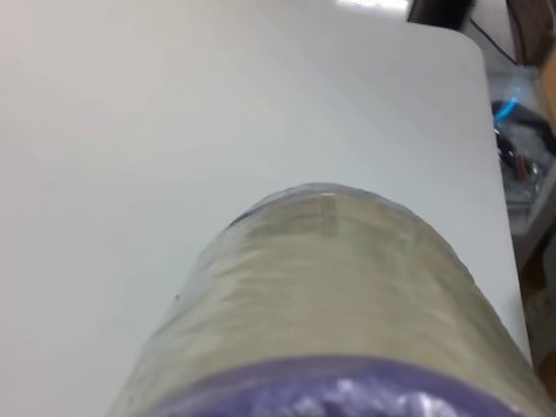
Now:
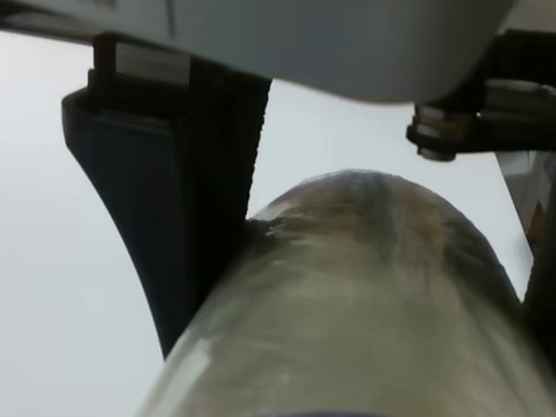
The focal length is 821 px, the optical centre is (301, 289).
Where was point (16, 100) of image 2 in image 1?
[50, 45]
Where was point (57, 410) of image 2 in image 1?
[28, 361]
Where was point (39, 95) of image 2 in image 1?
[74, 45]
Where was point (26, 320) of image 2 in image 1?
[15, 264]
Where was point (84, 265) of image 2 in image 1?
[84, 223]
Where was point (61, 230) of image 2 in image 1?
[68, 183]
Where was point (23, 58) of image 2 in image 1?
[65, 6]
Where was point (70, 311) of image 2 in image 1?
[62, 265]
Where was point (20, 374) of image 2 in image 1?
out of view
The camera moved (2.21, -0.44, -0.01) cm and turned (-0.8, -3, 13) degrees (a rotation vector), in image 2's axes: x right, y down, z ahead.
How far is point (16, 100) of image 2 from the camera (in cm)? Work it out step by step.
Match in image 1: (50, 45)
Lens distortion: small
Without the rotation = (50, 45) rotated by (0.8, 3, -13) degrees = (46, 94)
Parallax in x = 46 - 16 = 30 px
Pixels from centre = 46 - 301 = -255 px
Depth = (focal length * move right - pixels from centre * move ahead) / parallax = (821 * 2.21 - (-255) * (-0.01)) / 30 = (1814.41 - 2.55) / 30 = 1811.86 / 30 = 60.4 cm
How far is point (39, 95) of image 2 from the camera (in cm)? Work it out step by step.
Match in image 1: (74, 45)
Lens distortion: small
Without the rotation = (74, 45) rotated by (0.8, 3, -13) degrees = (69, 88)
Parallax in x = 69 - 39 = 30 px
Pixels from centre = 69 - 301 = -232 px
Depth = (focal length * move right - pixels from centre * move ahead) / parallax = (821 * 2.21 - (-232) * (-0.01)) / 30 = (1814.41 - 2.32) / 30 = 1812.09 / 30 = 60.4 cm
